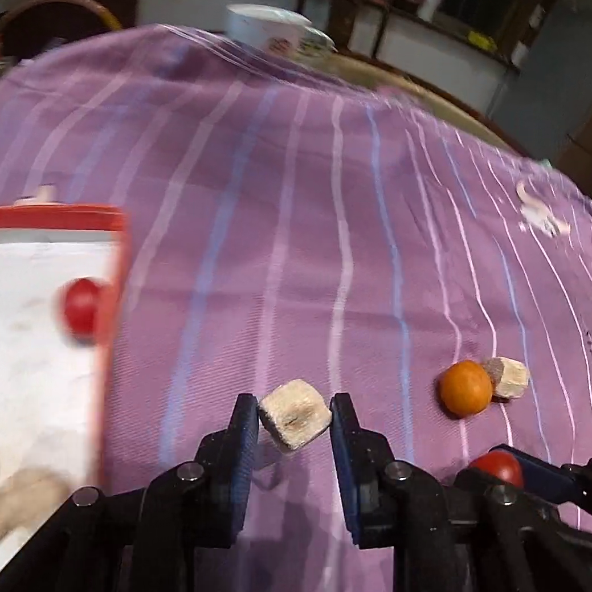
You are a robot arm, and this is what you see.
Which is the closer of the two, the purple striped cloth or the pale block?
the pale block
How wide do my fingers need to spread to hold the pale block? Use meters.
0.021 m
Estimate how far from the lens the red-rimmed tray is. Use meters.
0.171 m
